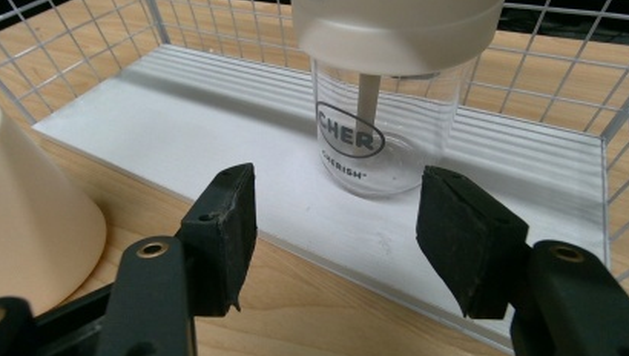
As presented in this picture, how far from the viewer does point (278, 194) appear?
199 millimetres

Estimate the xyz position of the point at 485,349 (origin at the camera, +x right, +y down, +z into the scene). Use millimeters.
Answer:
(77, 77, 150)

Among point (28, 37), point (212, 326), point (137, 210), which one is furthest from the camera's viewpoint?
point (28, 37)

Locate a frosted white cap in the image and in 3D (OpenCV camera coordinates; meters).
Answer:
(398, 31), at (0.028, -0.049, 0.111)

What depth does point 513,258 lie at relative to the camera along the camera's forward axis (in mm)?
73

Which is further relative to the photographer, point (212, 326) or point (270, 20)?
point (270, 20)

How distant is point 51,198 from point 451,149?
224 mm

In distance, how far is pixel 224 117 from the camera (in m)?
0.26

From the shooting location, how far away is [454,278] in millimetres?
85

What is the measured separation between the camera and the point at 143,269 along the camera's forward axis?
0.198 feet

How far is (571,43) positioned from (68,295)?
1.457 feet

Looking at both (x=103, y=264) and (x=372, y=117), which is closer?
(x=372, y=117)

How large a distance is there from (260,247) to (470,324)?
0.11 m

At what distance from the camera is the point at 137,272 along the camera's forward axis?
0.195ft

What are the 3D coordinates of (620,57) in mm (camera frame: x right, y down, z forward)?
(265, -104, 291)

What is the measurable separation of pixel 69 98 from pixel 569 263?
15.75 inches

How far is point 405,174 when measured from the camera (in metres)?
0.17

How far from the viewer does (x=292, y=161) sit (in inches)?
8.51
